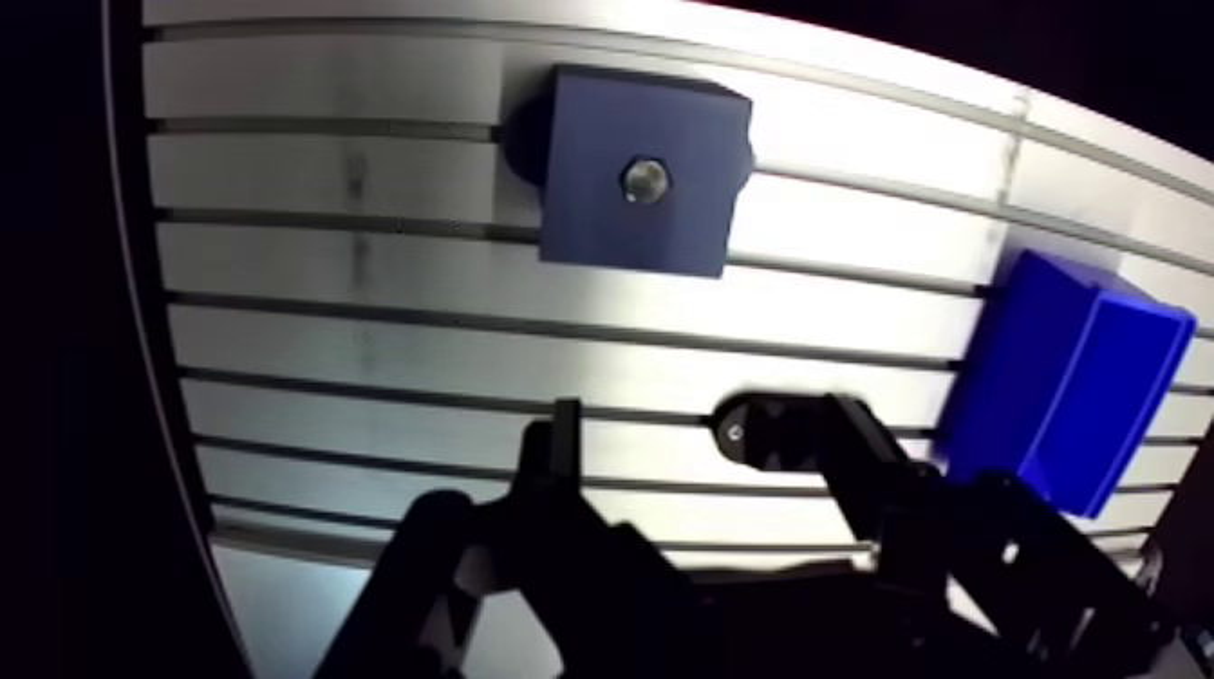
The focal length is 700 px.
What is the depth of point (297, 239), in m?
0.337
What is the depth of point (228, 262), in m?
0.341
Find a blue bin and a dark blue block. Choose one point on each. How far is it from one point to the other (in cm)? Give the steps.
Blue bin: at (1077, 347), depth ≈ 28.9 cm
Dark blue block: at (629, 116), depth ≈ 24.6 cm
Difference across the image ≈ 25.2 cm
Depth difference = 28.9 - 24.6 = 4.3 cm
Straight-line distance = sqrt(difference across the image^2 + depth difference^2) = sqrt(25.2^2 + 4.3^2) = 25.6 cm
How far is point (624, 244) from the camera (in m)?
0.270
